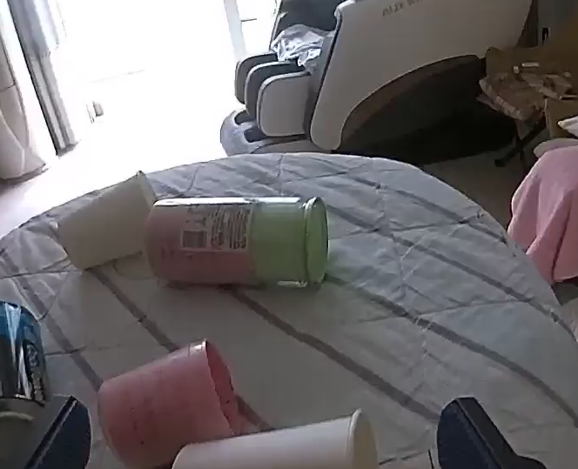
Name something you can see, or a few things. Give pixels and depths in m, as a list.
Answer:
- pink plastic cup (167, 405): 0.259 m
- pink-and-green container (236, 244): 0.379 m

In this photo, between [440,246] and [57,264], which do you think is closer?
[440,246]

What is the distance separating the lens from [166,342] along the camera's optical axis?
1.212 ft

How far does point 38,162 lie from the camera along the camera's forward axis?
8.559 ft

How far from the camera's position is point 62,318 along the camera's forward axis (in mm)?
408

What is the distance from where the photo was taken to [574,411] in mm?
278

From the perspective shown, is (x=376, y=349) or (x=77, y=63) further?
(x=77, y=63)

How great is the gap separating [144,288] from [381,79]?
150.8 centimetres

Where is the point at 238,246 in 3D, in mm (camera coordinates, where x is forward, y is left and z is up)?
(378, 36, -9)

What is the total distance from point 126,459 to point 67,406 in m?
0.184

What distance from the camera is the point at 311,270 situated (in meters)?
0.377

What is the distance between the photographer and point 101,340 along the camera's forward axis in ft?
1.251

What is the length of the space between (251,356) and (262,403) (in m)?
0.043

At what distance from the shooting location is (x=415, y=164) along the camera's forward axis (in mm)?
2020

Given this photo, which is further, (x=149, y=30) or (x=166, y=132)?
(x=149, y=30)

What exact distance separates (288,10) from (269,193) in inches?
73.53

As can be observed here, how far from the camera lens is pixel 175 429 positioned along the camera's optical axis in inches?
10.05

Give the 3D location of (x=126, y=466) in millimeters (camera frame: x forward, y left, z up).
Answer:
(281, 94, -135)
